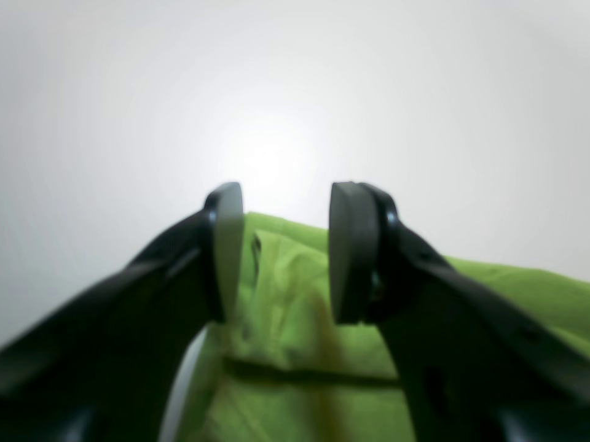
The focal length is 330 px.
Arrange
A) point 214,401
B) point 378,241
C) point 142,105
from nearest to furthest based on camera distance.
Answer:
point 378,241 → point 214,401 → point 142,105

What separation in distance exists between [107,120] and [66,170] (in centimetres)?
3.8

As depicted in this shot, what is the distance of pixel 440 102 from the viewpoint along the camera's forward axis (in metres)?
0.219

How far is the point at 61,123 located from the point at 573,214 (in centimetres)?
30.9

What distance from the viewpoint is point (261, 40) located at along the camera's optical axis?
0.732 ft

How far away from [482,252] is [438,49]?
144 mm

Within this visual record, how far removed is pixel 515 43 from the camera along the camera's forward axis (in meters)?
0.239

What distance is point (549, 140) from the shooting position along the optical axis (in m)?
0.219

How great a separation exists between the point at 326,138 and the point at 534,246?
134mm

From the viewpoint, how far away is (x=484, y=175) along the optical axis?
0.204m

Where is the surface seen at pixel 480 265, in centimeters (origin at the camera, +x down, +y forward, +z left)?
(2.4, 18.0, -9.9)

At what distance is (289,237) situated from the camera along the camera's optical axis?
173 millimetres

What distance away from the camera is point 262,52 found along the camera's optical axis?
21.9 cm

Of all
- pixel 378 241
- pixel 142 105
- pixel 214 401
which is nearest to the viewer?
pixel 378 241

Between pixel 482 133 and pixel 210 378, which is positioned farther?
pixel 482 133

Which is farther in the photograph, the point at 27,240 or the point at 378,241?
the point at 27,240

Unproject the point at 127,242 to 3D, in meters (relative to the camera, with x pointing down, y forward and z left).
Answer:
(0.011, 0.169, 0.086)

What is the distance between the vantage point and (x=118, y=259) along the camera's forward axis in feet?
0.542

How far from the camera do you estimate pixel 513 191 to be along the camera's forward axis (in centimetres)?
20.2

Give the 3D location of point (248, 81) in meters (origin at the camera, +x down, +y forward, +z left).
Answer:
(-0.088, 0.211, 0.029)

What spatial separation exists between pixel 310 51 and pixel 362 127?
66mm

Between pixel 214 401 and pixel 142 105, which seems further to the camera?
pixel 142 105
